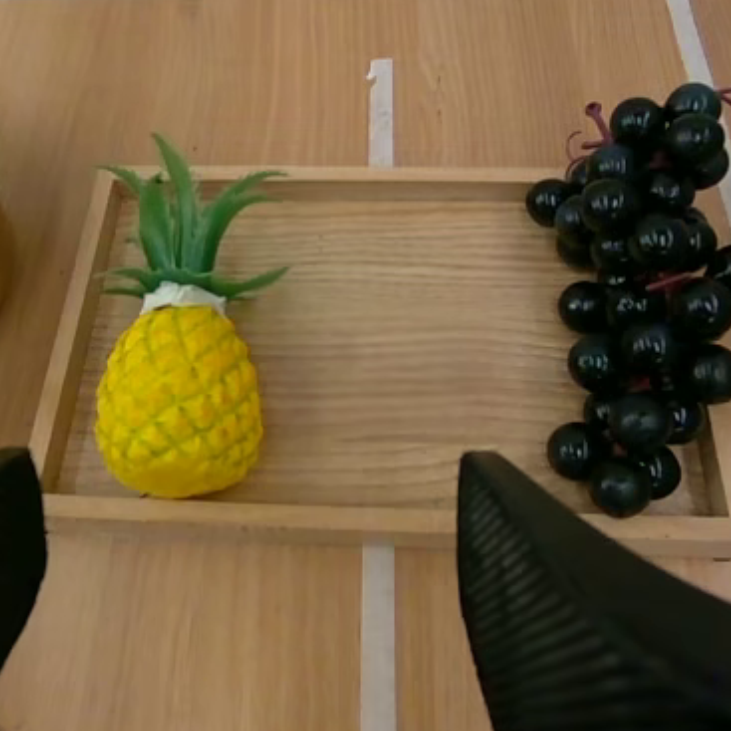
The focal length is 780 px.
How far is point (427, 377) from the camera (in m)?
0.31
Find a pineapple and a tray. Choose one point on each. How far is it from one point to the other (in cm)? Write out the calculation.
Pineapple: pixel (178, 397), depth: about 25.1 cm
Tray: pixel (407, 341), depth: about 31.9 cm
Gap across the image: about 8.2 cm
Depth gap = 31.9 - 25.1 = 6.8 cm
Total distance = sqrt(gap across the image^2 + depth gap^2) = sqrt(8.2^2 + 6.8^2) = 10.7 cm
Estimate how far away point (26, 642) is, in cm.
27.6
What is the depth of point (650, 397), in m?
0.26
